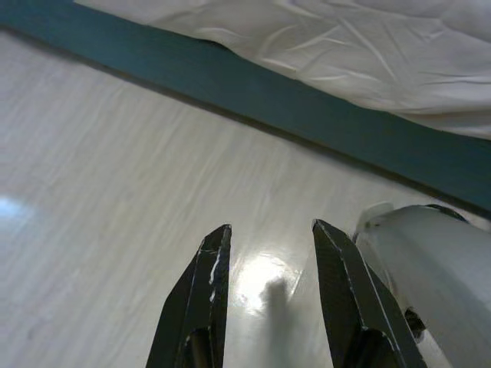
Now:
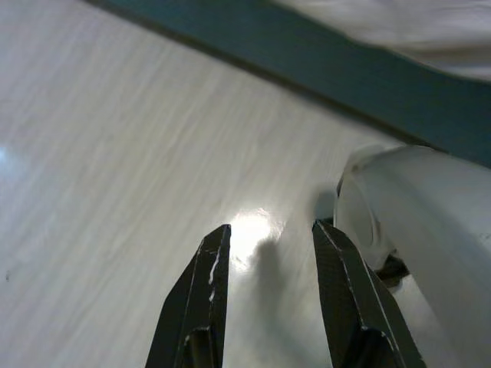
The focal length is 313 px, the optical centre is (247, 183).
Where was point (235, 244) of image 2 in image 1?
[253, 294]
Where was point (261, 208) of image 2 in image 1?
[277, 258]
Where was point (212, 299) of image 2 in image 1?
on the gripper
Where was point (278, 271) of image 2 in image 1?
[297, 321]
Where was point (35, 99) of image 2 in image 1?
[63, 161]
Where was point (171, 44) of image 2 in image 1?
[187, 107]
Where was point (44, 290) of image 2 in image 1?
[66, 348]
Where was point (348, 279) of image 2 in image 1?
on the gripper
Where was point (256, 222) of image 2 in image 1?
[272, 270]
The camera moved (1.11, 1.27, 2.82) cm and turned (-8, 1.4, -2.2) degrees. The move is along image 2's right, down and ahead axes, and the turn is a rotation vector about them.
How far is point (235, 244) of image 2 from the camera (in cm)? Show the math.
Match in image 1: (253, 294)
Lens distortion: small
Without the rotation = (253, 294) rotated by (8, -1.4, 2.2) degrees = (242, 247)
Parallax in x = 242 - 235 = 7 px, too small to triangulate
Depth ≈ 52.2 cm
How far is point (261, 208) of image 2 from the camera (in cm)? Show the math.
Match in image 1: (277, 258)
Lens distortion: small
Without the rotation = (277, 258) rotated by (8, -1.4, 2.2) degrees = (267, 214)
Parallax in x = 267 - 261 = 6 px, too small to triangulate
Depth ≈ 53.2 cm
